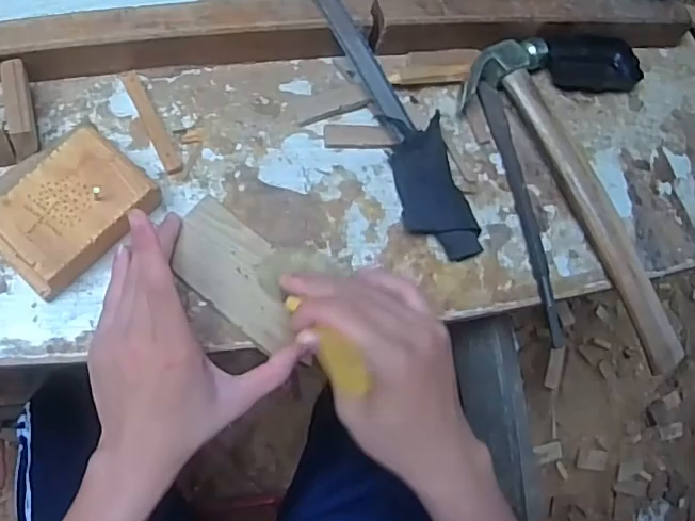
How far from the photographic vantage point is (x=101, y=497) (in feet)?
1.27

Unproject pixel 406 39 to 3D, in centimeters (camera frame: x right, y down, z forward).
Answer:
(5.8, -18.8, 55.1)

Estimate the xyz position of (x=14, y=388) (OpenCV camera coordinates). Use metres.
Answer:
(-0.599, 0.253, 1.091)

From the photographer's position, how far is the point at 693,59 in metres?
0.67

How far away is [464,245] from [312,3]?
228 millimetres

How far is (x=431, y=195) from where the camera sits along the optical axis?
1.619ft

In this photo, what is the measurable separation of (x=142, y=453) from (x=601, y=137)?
0.48 meters

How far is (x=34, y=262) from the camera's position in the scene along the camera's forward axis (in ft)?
1.28

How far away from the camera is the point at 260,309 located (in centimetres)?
44.5

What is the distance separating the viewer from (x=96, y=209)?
0.41 meters

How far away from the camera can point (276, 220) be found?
0.48 m

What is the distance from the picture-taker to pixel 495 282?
1.666 ft

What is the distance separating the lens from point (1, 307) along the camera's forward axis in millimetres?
409

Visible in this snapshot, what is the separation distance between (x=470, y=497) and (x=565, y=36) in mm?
423

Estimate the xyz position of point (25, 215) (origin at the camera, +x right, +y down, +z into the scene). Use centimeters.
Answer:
(-21.1, -2.7, 39.6)
